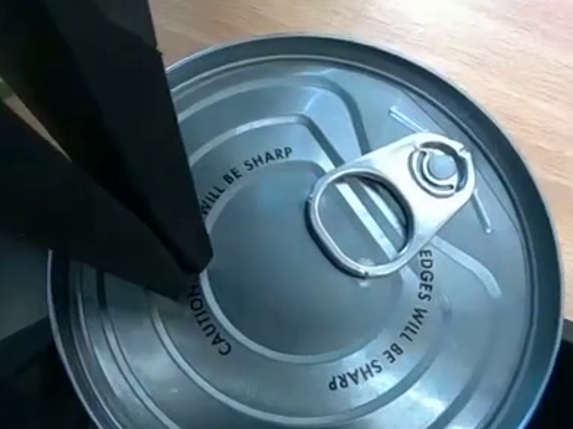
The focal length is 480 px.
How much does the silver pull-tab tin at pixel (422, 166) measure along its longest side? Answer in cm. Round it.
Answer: 3 cm
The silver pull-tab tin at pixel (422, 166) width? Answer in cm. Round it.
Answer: 2 cm
